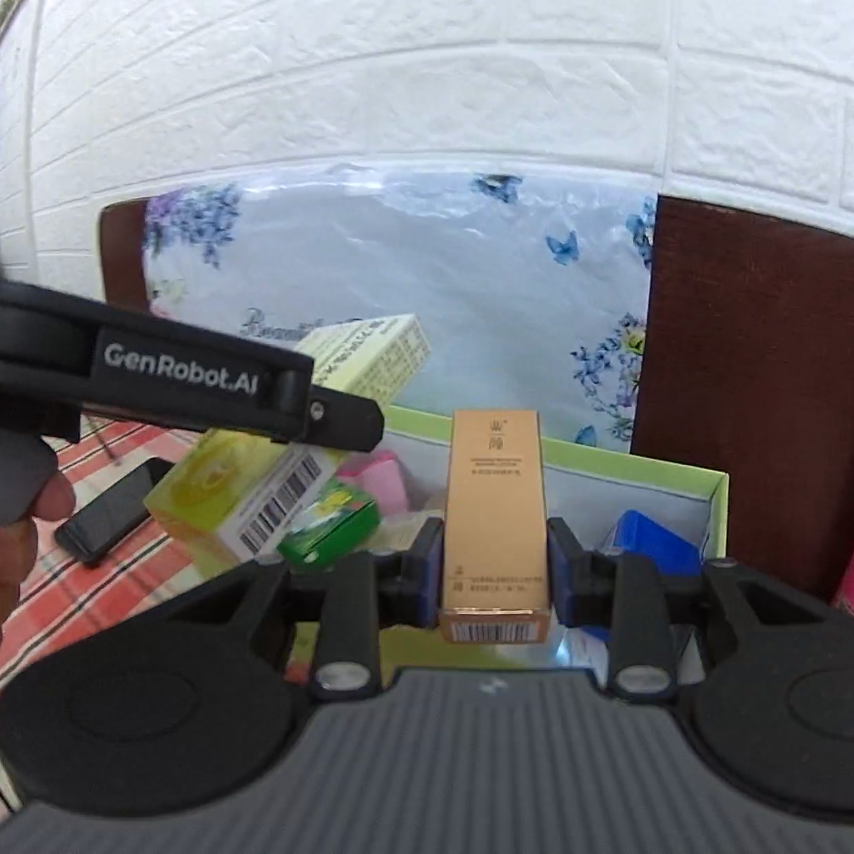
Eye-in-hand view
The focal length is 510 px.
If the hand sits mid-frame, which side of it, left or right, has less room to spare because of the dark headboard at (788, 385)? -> right
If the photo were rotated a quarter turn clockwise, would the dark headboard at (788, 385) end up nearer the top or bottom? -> bottom
